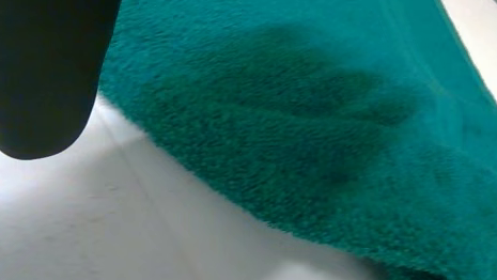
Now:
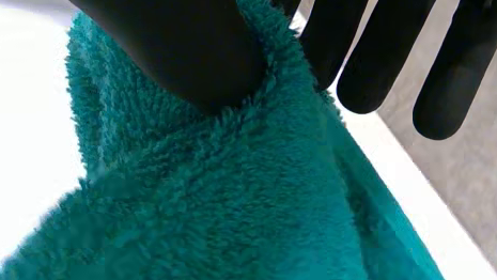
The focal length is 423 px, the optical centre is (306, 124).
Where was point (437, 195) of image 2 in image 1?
out of view
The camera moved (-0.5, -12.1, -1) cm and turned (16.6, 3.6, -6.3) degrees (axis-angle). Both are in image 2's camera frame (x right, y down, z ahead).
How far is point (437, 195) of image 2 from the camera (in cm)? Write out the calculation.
Match in image 1: out of view, so can't triangulate
Estimated depth ≈ 62.7 cm
